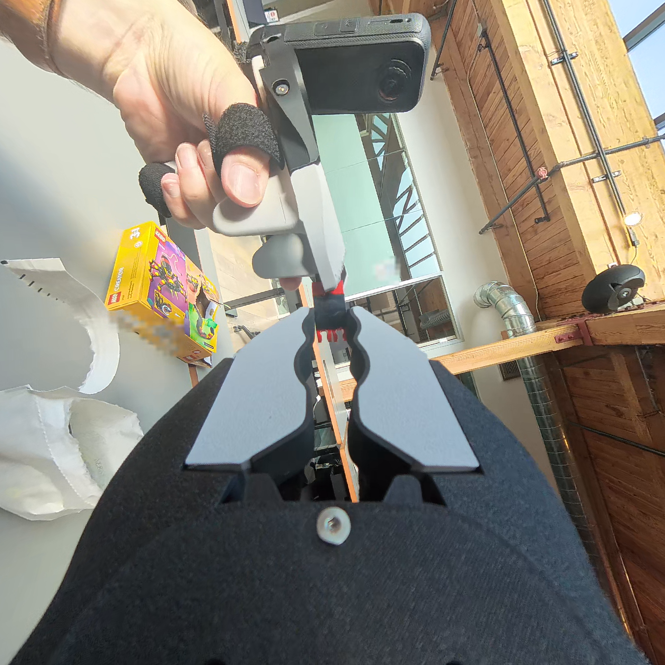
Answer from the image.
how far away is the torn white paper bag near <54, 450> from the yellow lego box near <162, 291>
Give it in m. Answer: roughly 0.23 metres
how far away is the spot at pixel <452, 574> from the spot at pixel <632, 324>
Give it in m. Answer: roughly 2.82 metres
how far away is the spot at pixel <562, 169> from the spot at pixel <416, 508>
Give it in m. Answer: roughly 3.56 metres
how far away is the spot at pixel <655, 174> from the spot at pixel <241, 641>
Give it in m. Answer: roughly 4.02 metres
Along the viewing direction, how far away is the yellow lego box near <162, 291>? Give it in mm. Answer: The depth is 357 millimetres.
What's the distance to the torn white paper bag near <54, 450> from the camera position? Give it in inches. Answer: Somewhere near 7 inches.
